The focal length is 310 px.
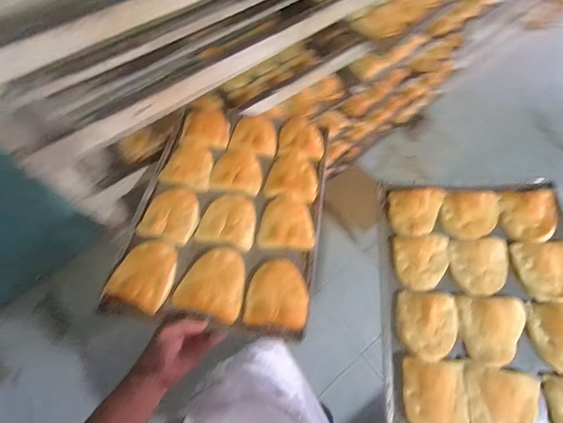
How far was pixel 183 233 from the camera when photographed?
548mm

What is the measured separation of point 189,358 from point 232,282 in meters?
0.127

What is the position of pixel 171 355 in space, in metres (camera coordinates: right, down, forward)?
(-0.160, 0.209, 0.479)

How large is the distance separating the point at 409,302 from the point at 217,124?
510 millimetres

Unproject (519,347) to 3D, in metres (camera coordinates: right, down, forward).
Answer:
(0.362, 0.206, 0.463)

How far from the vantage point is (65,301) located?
60.66 inches

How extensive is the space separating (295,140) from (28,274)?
4.901ft

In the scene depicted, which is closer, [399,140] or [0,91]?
[0,91]

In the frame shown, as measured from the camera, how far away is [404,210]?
589 mm

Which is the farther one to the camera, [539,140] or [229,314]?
[539,140]

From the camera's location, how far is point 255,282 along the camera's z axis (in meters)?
0.505

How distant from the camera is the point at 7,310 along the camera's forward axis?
1503 mm

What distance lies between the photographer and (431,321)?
49.3 centimetres

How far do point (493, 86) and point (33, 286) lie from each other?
8.675 ft

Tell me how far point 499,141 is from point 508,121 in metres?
0.127

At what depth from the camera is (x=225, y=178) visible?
606 mm

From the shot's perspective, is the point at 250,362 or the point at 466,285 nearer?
the point at 466,285

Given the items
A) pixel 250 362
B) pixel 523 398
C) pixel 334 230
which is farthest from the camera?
pixel 334 230

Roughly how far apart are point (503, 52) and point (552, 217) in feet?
5.372

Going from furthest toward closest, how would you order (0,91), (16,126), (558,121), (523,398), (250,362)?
(558,121), (250,362), (16,126), (0,91), (523,398)

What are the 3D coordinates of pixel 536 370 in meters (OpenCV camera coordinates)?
(0.375, 0.233, 0.447)

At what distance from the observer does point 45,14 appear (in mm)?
574

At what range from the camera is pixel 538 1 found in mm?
1477
